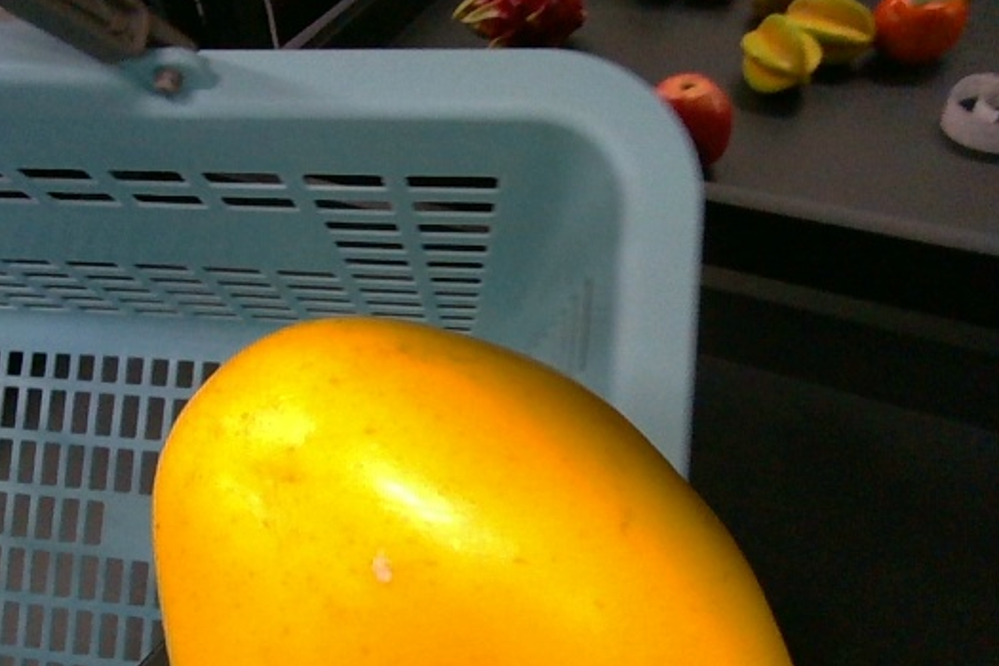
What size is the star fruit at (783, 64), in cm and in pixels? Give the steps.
True span ≈ 8.4 cm
Edges: (750, 32), (803, 84)
Span in the image = √((803 − 750)² + (84 − 32)²) = 74 px
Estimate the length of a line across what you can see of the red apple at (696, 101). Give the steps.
True span ≈ 8.9 cm
Edges: (679, 72), (725, 148)
Span in the image = √((725 − 679)² + (148 − 72)²) = 89 px
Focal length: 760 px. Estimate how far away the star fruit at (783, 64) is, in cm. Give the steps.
Depth = focal length × true span ÷ span in the image = 760 × 8.4 ÷ 74 = 86.3 cm
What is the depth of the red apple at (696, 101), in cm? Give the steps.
Depth = focal length × true span ÷ span in the image = 760 × 8.9 ÷ 89 = 76.0 cm
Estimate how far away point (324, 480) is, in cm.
6.3
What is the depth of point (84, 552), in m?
0.40
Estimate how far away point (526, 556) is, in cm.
6.1
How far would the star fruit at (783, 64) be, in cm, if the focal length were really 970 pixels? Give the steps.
Depth = focal length × true span ÷ span in the image = 970 × 8.4 ÷ 74 = 110.1 cm
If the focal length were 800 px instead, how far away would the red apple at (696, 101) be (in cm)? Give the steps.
Depth = focal length × true span ÷ span in the image = 800 × 8.9 ÷ 89 = 80.0 cm
